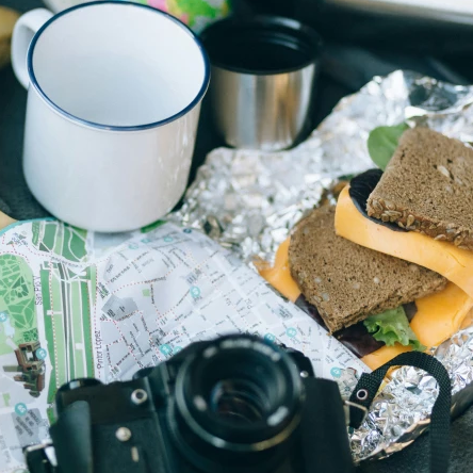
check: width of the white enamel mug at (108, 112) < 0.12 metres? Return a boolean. true
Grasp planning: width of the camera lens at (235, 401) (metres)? 0.058 metres
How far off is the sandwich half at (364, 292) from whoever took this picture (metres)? 0.645 metres
